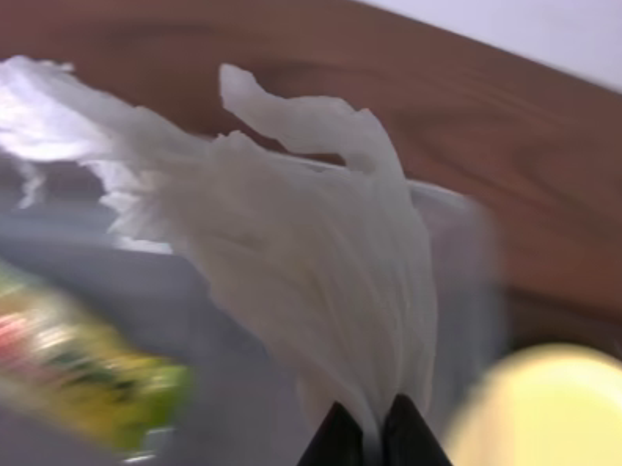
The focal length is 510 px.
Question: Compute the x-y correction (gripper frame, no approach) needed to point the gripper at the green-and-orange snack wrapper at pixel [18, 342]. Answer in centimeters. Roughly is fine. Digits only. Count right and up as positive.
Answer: -15, -6

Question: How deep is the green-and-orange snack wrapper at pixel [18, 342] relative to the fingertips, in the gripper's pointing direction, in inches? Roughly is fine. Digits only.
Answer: 4

